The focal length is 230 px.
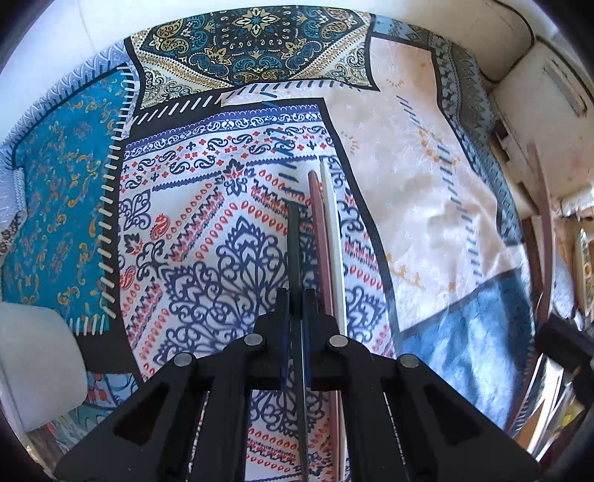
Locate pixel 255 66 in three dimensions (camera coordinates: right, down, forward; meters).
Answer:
(-0.041, -0.169, 0.174)

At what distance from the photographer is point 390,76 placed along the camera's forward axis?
0.20m

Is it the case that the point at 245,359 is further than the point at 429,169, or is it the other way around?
the point at 429,169

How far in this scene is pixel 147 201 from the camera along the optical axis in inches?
5.04

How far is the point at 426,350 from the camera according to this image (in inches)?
5.19

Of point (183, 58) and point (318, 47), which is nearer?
point (183, 58)

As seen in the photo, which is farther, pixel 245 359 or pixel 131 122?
pixel 131 122

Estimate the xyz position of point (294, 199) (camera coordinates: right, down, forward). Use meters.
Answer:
(-0.002, -0.025, 0.144)

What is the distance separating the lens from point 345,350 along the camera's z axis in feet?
0.24

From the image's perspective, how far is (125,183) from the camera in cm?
12.9

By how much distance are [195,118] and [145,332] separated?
0.16 meters

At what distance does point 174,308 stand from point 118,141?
0.15m

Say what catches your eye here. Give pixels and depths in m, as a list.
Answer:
- white chopstick (332, 229): 0.129 m
- dark chopstick (294, 244): 0.134 m
- patterned cloth (207, 237): 0.130 m

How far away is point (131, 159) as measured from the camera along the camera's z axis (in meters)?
0.13

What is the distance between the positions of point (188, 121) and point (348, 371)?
19.1 centimetres

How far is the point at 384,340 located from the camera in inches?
5.08

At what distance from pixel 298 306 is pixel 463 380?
16.8cm

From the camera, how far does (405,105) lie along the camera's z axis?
0.634 ft
